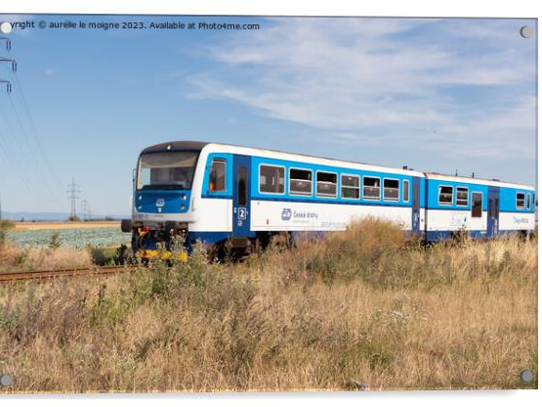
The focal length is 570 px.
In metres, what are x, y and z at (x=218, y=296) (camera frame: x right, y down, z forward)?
(-0.58, 1.03, 6.24)

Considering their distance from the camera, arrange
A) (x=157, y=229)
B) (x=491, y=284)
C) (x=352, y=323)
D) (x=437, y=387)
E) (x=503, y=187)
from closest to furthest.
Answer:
(x=437, y=387) → (x=352, y=323) → (x=491, y=284) → (x=157, y=229) → (x=503, y=187)

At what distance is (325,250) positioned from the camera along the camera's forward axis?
33.4ft

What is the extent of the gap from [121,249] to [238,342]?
7795 mm

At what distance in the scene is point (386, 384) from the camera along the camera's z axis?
4873 mm

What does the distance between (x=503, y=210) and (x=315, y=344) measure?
15.8m

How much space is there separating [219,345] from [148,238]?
21.1ft

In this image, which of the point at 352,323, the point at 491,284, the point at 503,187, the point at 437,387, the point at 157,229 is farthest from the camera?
the point at 503,187

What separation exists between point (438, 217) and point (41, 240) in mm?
11904

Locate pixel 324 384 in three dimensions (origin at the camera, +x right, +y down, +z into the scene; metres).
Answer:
(0.46, 1.55, 4.89)

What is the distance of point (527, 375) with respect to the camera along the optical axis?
5155 millimetres

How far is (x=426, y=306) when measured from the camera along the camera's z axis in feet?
22.7

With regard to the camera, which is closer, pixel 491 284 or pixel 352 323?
pixel 352 323

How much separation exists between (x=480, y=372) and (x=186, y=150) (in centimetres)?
798

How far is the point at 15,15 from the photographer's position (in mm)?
5298

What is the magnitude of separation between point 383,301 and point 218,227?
5.19 meters

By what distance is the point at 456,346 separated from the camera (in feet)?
18.2

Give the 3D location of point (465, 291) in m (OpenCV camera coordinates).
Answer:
(2.67, 1.20, 7.82)

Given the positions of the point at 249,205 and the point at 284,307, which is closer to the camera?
the point at 284,307

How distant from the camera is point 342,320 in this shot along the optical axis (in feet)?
19.4

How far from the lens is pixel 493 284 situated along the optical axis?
323 inches

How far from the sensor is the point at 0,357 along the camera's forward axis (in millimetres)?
4966

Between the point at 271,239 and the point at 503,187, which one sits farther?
the point at 503,187
